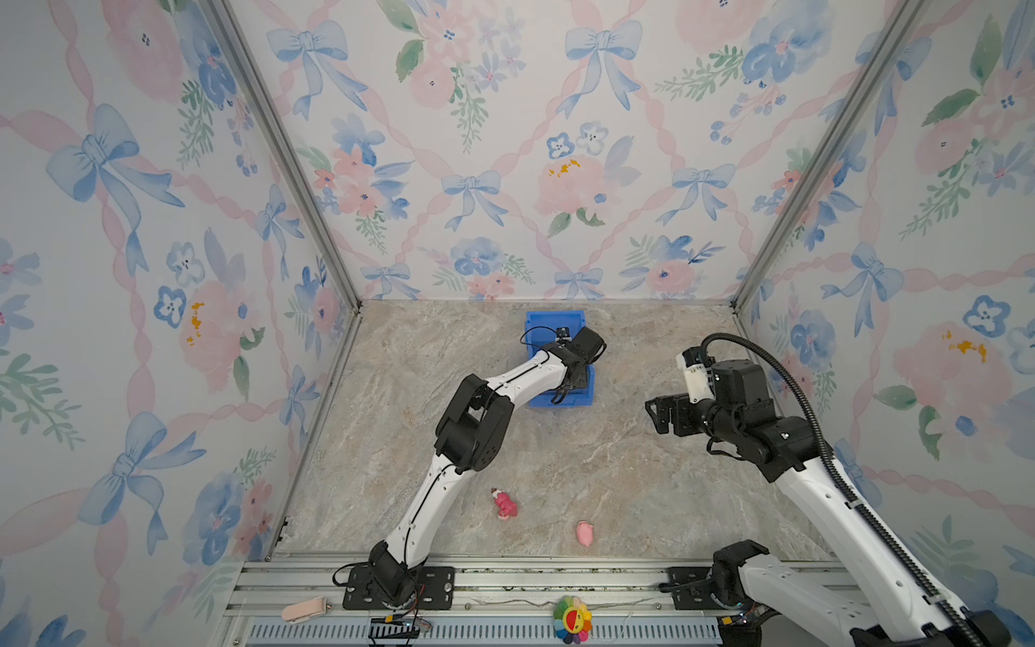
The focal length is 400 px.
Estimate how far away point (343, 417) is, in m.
0.987
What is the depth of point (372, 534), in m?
0.820
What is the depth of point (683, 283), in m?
1.211
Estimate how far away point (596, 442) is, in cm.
94.7
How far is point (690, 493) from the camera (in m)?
0.873
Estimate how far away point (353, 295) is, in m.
1.223
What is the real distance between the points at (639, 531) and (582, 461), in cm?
18.1
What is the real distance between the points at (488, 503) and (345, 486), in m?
0.315
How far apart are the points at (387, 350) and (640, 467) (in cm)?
72.2
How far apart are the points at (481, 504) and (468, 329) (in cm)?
49.3
